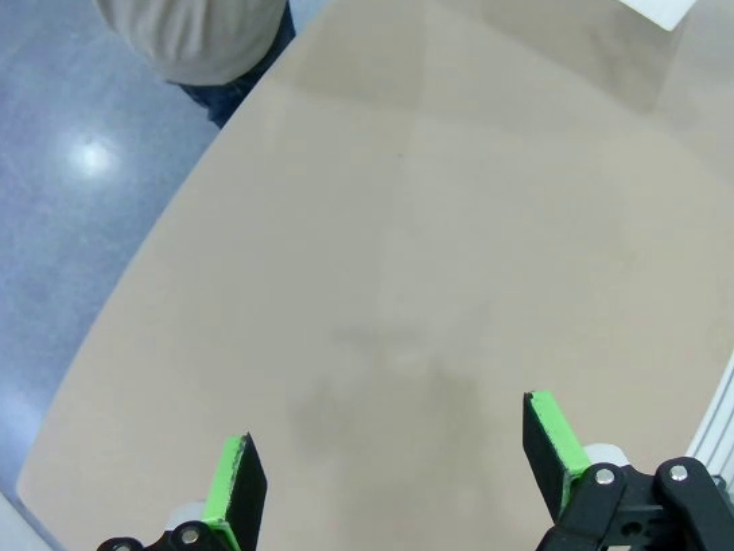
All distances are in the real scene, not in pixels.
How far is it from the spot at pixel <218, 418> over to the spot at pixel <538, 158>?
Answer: 41 centimetres
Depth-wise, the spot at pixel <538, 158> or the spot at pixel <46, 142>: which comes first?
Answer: the spot at pixel <538, 158>
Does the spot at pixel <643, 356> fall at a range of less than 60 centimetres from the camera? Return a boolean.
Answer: true
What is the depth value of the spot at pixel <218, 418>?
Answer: 45 centimetres
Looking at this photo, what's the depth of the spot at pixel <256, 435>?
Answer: 45 centimetres
